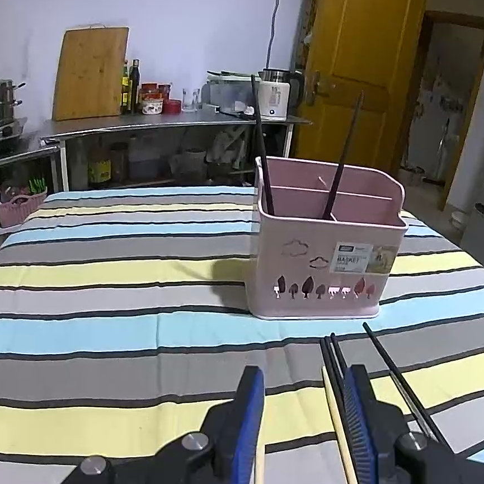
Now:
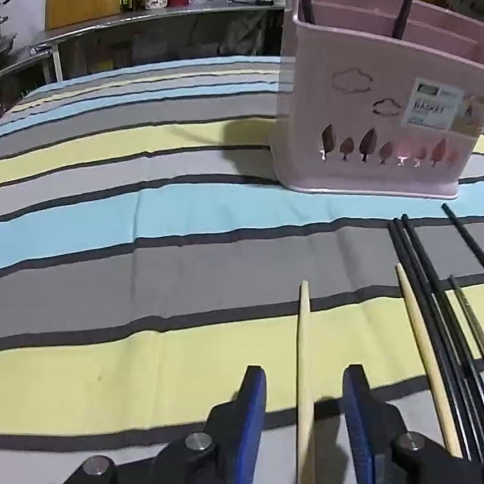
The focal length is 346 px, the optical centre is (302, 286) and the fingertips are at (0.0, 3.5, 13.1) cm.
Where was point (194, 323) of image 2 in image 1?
[198, 399]
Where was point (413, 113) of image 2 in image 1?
[337, 264]
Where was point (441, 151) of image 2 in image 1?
[361, 286]
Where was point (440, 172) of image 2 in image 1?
[362, 299]
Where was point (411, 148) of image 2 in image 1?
[338, 287]
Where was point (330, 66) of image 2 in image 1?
[280, 240]
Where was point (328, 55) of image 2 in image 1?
[279, 233]
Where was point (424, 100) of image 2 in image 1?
[344, 255]
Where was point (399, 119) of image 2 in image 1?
[328, 269]
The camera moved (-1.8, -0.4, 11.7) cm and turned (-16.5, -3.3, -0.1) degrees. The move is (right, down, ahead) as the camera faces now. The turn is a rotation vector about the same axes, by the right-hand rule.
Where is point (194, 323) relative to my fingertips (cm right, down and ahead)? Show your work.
Same point in image 1: (198, 399)
Lens distortion: too large to triangulate
Depth by eye ≈ 15.0 cm
Right of the camera ≈ -4.9 cm
Down from the camera ≈ 1.7 cm
From the fingertips = (right, down, depth) − fingertips = (-4.9, 1.7, 15.0) − (0.0, 3.5, 13.1) = (-4.9, -1.8, 1.9) cm
Would closing now pinch that exact spot? no
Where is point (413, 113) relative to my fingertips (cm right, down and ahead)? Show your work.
Same point in image 1: (337, 264)
Lens distortion: too large to triangulate
Depth by eye ≈ 19.0 cm
Right of the camera ≈ 7.0 cm
Down from the camera ≈ -10.9 cm
From the fingertips = (right, down, depth) − fingertips = (7.0, -10.9, 19.0) − (0.0, 3.5, 13.1) = (7.0, -14.4, 5.9) cm
Would closing now pinch that exact spot? no
